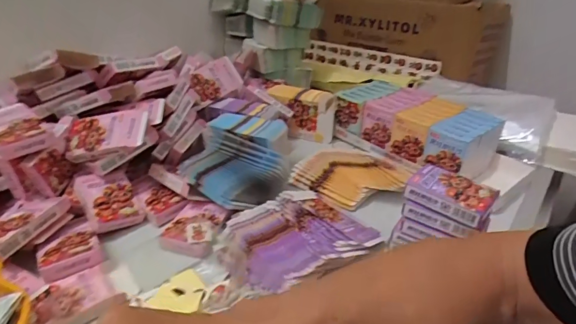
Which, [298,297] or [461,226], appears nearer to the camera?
[298,297]

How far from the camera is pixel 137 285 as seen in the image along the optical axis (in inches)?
18.60

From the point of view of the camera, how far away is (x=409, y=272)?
0.287m

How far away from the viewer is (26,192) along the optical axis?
1.774 feet

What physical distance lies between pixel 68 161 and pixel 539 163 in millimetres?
783

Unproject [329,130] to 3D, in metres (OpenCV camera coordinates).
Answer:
(0.087, -0.065, 0.806)

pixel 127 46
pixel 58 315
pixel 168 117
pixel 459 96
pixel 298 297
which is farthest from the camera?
pixel 127 46

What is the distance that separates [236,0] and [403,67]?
54.5 centimetres

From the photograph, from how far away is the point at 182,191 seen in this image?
0.573 metres

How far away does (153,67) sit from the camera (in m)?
0.692

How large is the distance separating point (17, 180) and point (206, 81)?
358 millimetres

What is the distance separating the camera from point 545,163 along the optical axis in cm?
72.5

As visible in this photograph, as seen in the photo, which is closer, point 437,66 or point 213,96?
point 213,96

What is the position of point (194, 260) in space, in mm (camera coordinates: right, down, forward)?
(-122, 129, 505)

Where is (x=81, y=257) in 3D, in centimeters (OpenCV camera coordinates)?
(-24.7, 11.5, 46.1)

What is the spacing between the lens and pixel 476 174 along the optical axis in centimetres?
70.1

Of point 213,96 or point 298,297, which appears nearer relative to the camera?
point 298,297

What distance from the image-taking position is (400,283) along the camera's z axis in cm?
28.5

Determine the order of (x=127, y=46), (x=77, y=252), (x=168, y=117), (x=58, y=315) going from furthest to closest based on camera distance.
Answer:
(x=127, y=46), (x=168, y=117), (x=77, y=252), (x=58, y=315)

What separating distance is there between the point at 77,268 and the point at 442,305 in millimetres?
409

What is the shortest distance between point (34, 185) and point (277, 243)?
0.353m

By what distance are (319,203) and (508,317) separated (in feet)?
0.976

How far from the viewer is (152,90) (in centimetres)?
62.6
